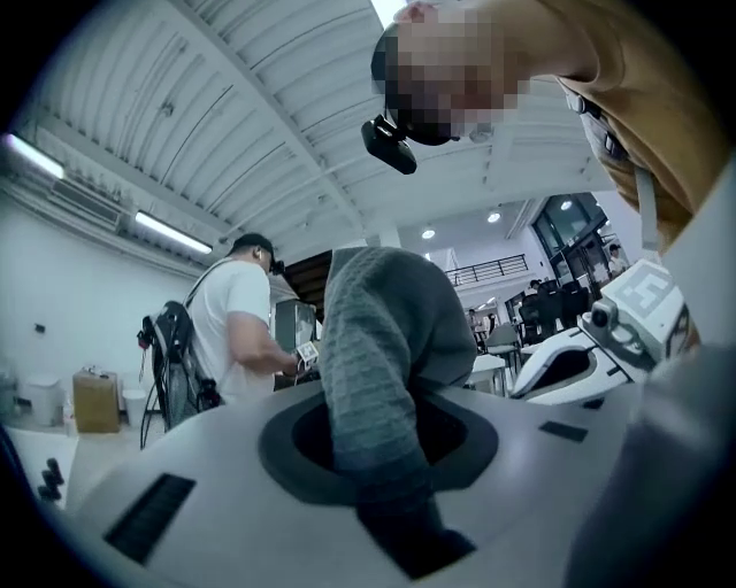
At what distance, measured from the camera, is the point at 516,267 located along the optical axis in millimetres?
6499

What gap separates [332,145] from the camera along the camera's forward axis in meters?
1.36

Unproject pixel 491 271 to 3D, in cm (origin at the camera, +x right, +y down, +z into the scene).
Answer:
(540.3, -94.4, 691.6)

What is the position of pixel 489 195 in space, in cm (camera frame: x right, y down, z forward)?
(154.8, -128.2, 186.0)

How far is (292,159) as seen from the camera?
1407mm

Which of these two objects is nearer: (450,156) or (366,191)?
(450,156)

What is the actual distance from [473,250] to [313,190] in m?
7.81

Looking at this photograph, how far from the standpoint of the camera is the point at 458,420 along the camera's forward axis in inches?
2.40

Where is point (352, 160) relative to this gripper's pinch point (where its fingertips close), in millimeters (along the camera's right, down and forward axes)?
(-186, -1261, 1238)

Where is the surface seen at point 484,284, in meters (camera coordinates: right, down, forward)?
(4.874, -0.354, 6.741)

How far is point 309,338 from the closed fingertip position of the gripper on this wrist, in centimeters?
304.0

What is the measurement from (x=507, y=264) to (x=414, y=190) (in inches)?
288.07

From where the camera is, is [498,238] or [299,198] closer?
[299,198]

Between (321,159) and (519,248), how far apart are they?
9.07 meters

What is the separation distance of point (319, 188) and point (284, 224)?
0.84 metres

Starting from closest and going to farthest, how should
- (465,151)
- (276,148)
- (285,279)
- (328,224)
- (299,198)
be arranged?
(276,148) → (465,151) → (299,198) → (328,224) → (285,279)

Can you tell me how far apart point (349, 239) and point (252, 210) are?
1.41m

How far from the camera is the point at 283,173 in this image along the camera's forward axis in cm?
154.5

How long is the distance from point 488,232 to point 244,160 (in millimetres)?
8798

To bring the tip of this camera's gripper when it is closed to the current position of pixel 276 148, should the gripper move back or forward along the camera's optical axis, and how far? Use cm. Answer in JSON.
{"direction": "forward", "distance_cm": 115.3}

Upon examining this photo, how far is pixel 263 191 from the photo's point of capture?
1.69 m

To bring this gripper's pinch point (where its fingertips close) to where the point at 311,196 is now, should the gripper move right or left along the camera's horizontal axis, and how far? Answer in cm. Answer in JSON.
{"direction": "left", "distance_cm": 77.0}

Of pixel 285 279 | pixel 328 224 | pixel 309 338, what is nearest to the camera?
pixel 328 224

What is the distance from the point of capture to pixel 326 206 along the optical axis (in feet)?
6.97

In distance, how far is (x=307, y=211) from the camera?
7.119 ft

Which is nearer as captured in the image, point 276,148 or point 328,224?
point 276,148

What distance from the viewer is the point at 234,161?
122.8 centimetres
